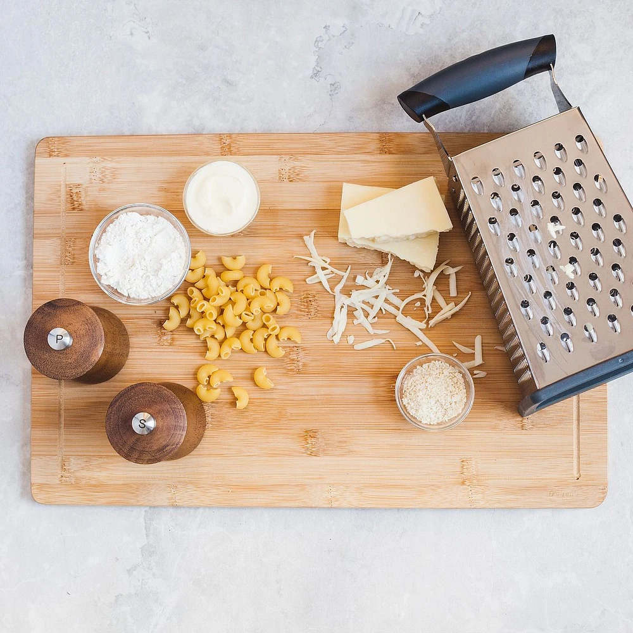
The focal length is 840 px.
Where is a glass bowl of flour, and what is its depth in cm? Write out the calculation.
Position in the image: (140, 254)
Opposite edges: (98, 283), (180, 224)
Size in the image = sqrt((180 - 98)^2 + (283 - 224)^2) = 101 px
True size: about 7.9 cm
Distance from the camera = focal length * true size / size in the image = 840 * 7.9 / 101 = 65.7 cm
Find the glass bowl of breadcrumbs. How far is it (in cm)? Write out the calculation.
Position in the image: (435, 392)
Opposite edges: (395, 385), (474, 398)
Size in the image = sqrt((474 - 395)^2 + (398 - 385)^2) = 80 px
True size: about 6.2 cm
Distance from the camera = focal length * true size / size in the image = 840 * 6.2 / 80 = 65.1 cm
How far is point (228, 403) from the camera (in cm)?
67.8
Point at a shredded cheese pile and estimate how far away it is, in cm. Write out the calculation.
Position in the image: (380, 298)
Opposite edges: (306, 282), (454, 313)
Size in the image = sqrt((454 - 306)^2 + (313 - 282)^2) = 151 px
True size: about 12.1 cm
Distance from the camera = focal length * true size / size in the image = 840 * 12.1 / 151 = 67.3 cm
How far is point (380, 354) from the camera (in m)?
0.675
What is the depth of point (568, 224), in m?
0.619
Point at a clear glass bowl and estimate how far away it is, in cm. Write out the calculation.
Position in the image: (141, 211)
Opposite edges: (116, 299), (157, 206)
Size in the image = sqrt((157 - 116)^2 + (299 - 206)^2) = 102 px
True size: about 8.0 cm
Distance from the camera = focal length * true size / size in the image = 840 * 8.0 / 102 = 65.9 cm
